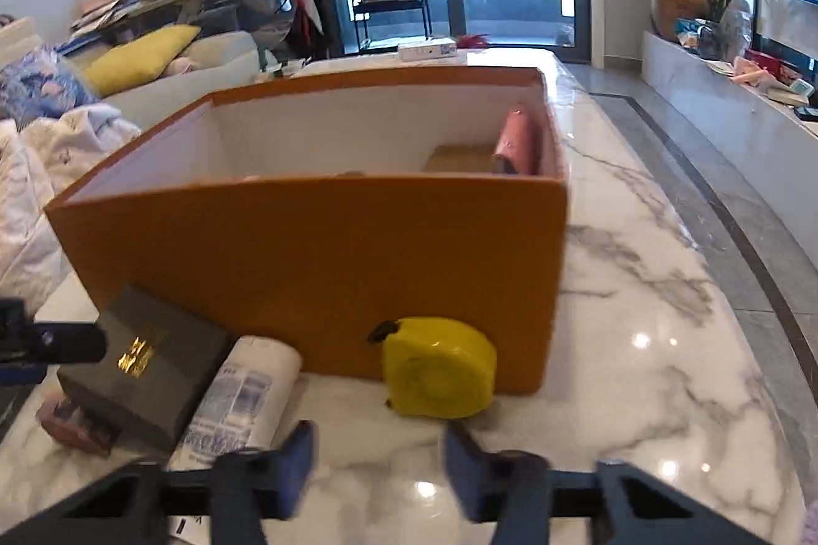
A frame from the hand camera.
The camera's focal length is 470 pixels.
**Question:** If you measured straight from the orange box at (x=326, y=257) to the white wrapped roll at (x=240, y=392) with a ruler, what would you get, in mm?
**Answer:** 82

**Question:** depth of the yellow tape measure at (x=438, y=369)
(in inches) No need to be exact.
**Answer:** 8

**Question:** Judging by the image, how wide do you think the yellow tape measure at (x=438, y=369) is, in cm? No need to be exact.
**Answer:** 5

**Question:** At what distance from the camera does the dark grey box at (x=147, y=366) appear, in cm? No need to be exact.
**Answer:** 22

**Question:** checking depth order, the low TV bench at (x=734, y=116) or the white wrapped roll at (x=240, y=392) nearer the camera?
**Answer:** white wrapped roll

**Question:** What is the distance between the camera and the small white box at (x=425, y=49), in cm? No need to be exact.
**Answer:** 86

